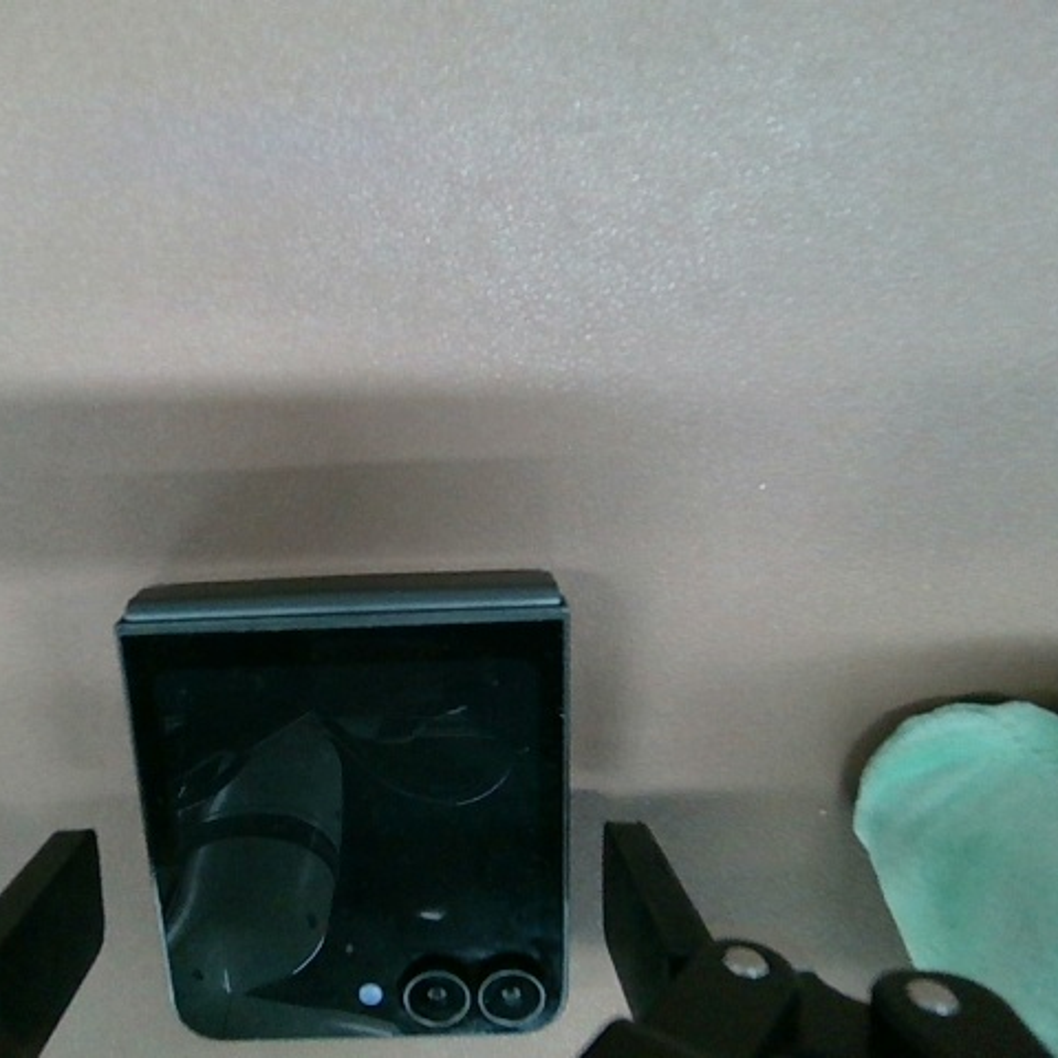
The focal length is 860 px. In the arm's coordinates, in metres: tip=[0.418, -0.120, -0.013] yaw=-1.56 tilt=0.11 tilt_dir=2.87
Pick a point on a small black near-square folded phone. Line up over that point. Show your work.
Small black near-square folded phone: pixel (349, 805)
Spot straight below the gripper: (352, 842)
Offset right in the image ≈ 0.002 m
Offset up in the image ≈ 0.023 m
Image right, in the arm's axes = (cos(yaw), sin(yaw)) = (cos(-1.56), sin(-1.56)) = (0.011, -1.000)
Image up, in the arm's axes = (-sin(yaw), cos(yaw)) = (1.000, 0.011)
Move = offset right * image right + offset up * image up = 0.002 * (0.011, -1.000) + 0.023 * (1.000, 0.011) = (0.023, -0.002) m
Target = tip + move = (0.418, -0.120) + (0.023, -0.002) = (0.441, -0.122) m
Distance to move = sqrt(0.023^2 + (-0.002)^2) = 0.023 m
Lined up before moving (within 0.02 m)? 0.023 >= 0.02, so no
